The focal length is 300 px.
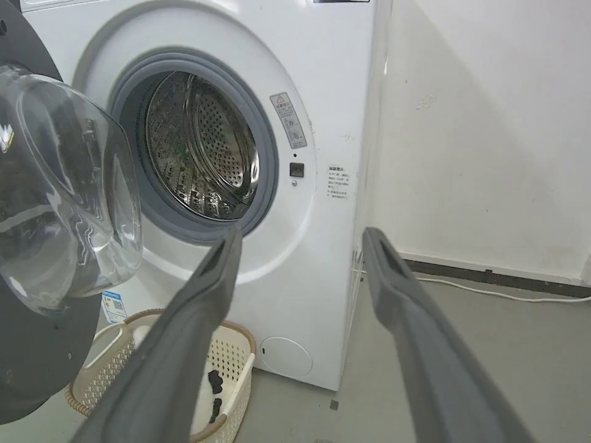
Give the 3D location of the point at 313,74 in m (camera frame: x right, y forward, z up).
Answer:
(0.023, 0.384, 0.189)

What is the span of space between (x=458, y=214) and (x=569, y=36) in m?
0.504

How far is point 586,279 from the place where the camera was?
0.864 metres

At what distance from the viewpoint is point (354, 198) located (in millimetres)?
434

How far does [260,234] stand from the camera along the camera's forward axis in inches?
21.02

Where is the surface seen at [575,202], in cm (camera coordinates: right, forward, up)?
(77.3, 81.3, 5.2)

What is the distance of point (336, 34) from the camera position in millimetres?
358

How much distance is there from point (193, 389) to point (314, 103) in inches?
15.17

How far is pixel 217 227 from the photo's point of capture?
60.2cm

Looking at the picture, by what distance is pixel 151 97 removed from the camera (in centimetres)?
56.8

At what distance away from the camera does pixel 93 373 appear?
54.5 cm

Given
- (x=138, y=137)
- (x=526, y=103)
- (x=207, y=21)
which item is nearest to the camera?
(x=207, y=21)

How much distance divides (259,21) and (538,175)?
845 millimetres

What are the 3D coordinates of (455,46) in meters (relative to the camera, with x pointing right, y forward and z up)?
(0.408, 0.758, 0.448)

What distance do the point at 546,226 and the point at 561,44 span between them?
477 mm

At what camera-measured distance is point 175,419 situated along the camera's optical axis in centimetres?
6.0

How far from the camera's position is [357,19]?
345 mm

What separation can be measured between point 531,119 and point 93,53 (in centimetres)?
99.1

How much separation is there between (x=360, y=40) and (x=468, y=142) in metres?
0.632

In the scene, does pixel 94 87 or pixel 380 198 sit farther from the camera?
pixel 380 198

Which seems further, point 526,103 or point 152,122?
point 526,103

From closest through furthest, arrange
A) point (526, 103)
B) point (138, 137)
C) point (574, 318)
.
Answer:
point (138, 137) < point (526, 103) < point (574, 318)

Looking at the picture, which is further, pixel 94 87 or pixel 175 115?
pixel 175 115
